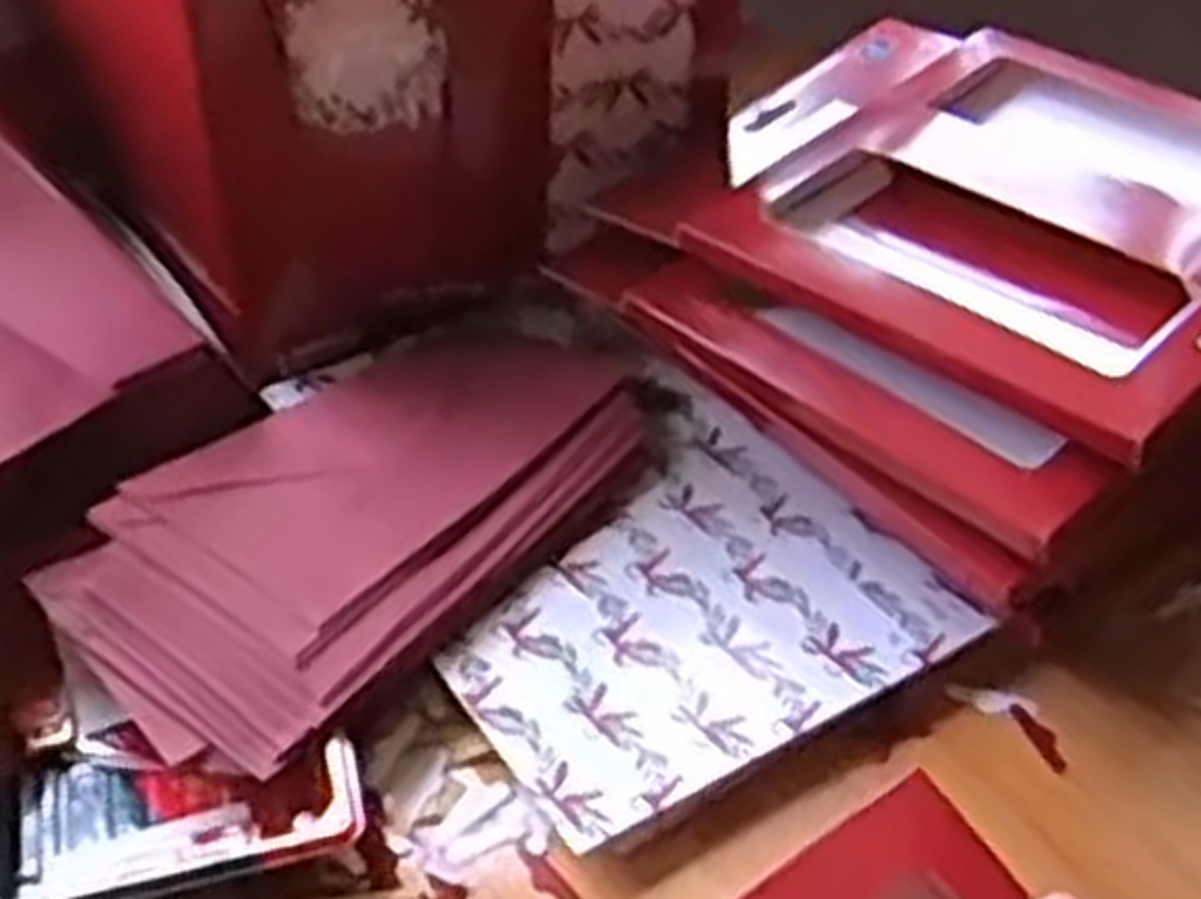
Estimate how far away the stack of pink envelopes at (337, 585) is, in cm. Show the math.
Edge pixels: (144, 732), (617, 361)
Physical span ≈ 21.1 cm
Apparent span = √((617 - 144)² + (732 - 361)²) = 601 px
Focal length ≈ 1670 px
Depth = focal length · physical span / apparent span = 1670 · 21.1 / 601 = 58.6 cm
